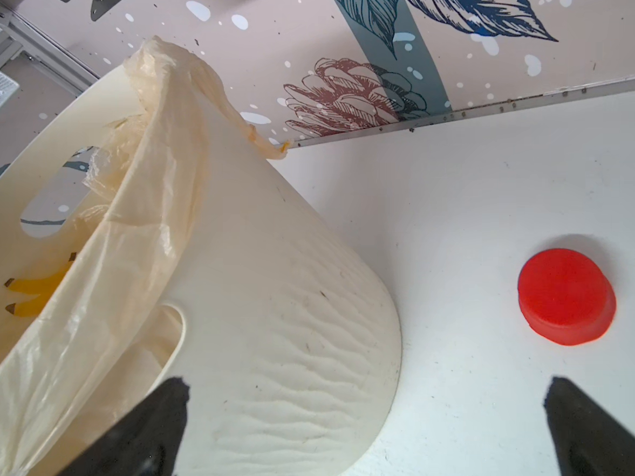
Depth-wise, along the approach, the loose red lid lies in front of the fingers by 163 mm.
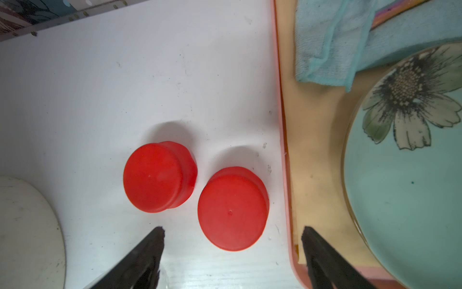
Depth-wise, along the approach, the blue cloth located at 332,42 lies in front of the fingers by 109 mm.
